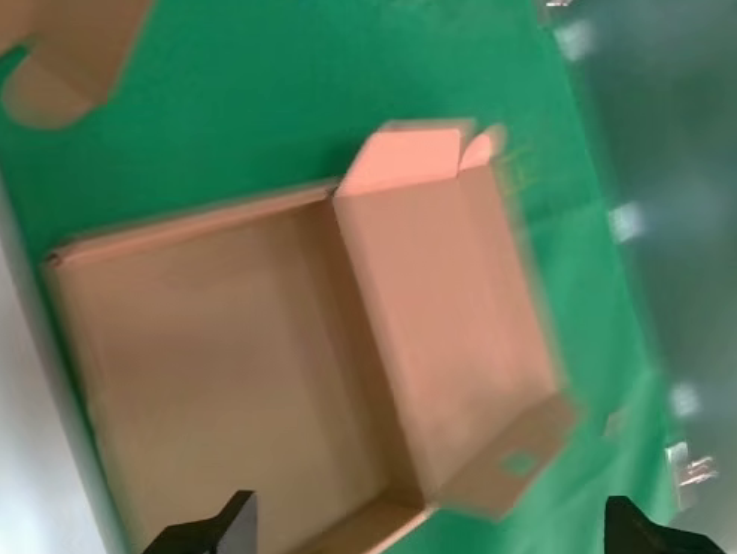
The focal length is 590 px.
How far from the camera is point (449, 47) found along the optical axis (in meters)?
0.500

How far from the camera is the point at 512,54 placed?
547mm

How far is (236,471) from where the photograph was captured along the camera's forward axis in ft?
1.151

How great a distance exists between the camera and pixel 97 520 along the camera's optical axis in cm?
30.9

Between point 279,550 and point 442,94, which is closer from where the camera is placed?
point 279,550

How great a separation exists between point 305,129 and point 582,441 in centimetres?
38.2

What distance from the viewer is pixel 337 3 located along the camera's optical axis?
436 mm

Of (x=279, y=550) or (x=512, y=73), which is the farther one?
(x=512, y=73)

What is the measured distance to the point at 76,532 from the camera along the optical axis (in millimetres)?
304

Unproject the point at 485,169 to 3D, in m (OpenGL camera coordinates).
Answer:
(0.099, 0.091, -0.491)

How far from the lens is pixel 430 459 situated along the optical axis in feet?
1.346

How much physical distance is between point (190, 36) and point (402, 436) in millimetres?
295

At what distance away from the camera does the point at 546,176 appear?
557 mm

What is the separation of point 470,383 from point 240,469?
0.186 metres

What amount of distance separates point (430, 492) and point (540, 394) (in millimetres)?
152

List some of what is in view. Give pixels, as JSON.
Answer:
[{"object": "box", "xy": [288, 359]}]

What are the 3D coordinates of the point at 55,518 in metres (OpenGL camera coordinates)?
(-0.157, -0.122, -0.300)

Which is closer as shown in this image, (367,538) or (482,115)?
(367,538)
